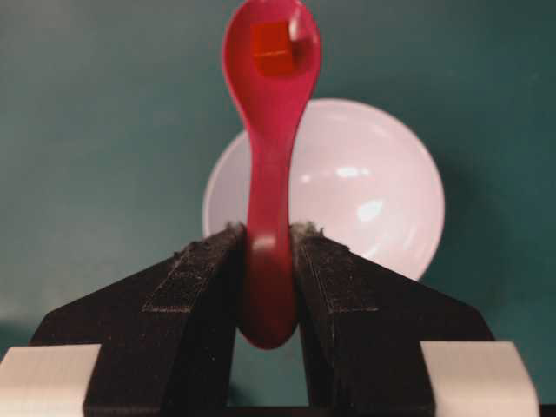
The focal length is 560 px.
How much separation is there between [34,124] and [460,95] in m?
0.380

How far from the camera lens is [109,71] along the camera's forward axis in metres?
0.532

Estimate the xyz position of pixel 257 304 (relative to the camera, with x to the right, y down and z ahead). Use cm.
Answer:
(-0.5, 2.4, 15.7)

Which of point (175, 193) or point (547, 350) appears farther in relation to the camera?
point (175, 193)

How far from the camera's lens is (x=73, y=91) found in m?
0.532

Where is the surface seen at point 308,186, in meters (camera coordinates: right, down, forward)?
(0.026, -0.023, 0.430)

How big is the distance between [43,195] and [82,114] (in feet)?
0.277

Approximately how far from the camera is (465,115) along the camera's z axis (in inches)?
17.40

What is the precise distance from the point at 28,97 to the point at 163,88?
13.9 cm

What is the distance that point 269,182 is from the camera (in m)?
0.169

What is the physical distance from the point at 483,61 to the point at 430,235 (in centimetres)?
19.0

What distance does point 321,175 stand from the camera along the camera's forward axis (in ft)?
1.408

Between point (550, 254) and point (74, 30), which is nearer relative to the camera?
point (550, 254)

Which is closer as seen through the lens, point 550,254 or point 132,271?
point 550,254

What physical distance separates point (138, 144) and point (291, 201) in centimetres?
15.7

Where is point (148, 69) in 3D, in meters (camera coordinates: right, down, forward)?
(-0.116, -0.136, 0.523)

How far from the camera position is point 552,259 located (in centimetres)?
38.9

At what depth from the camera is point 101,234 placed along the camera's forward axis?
468 mm

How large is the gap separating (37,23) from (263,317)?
53.2 cm

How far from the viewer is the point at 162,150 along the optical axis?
48.7 centimetres

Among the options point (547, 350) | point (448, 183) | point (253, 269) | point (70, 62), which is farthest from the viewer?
point (70, 62)

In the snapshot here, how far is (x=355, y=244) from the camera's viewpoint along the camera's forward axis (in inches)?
16.16

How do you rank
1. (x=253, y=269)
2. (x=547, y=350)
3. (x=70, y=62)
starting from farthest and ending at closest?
(x=70, y=62) > (x=547, y=350) > (x=253, y=269)
